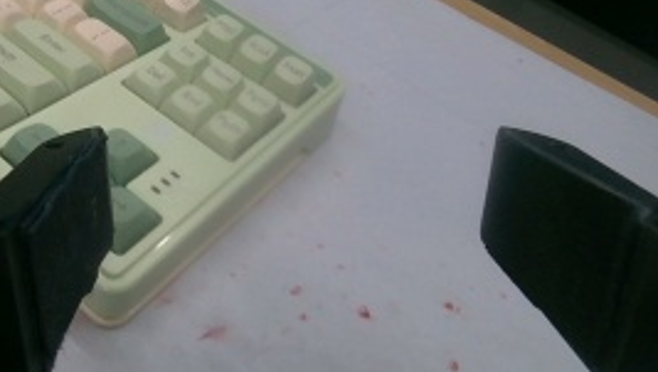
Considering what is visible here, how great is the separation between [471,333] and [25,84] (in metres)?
0.194

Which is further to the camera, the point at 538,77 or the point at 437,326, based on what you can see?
the point at 538,77

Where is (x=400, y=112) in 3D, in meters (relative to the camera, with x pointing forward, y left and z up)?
(0.316, -0.040, 0.043)

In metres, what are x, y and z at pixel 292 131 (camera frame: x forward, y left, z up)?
(0.221, 0.016, 0.023)

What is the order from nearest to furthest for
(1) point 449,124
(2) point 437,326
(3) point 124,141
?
(3) point 124,141, (2) point 437,326, (1) point 449,124

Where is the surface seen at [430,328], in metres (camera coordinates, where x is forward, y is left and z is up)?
(0.217, -0.038, -0.054)

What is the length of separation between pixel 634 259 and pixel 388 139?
8.68 inches

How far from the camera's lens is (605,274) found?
8.0cm

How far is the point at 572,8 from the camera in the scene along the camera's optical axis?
5.160 ft

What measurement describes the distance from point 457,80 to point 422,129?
0.074 m

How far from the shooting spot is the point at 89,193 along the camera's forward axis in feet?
0.277

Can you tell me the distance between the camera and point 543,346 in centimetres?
23.5

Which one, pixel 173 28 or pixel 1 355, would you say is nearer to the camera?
pixel 1 355

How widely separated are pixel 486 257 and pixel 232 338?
0.130m

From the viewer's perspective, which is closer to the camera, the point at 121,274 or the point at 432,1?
the point at 121,274

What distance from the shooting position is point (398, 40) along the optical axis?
1.237 ft

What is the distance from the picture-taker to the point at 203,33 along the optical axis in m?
0.234

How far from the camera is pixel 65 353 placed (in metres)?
0.155

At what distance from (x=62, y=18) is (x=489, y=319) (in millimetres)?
217

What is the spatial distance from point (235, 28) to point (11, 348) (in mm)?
194

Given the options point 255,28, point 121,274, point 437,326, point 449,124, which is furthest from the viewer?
point 449,124

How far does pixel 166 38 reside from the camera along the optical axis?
0.747ft

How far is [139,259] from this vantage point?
0.161 meters
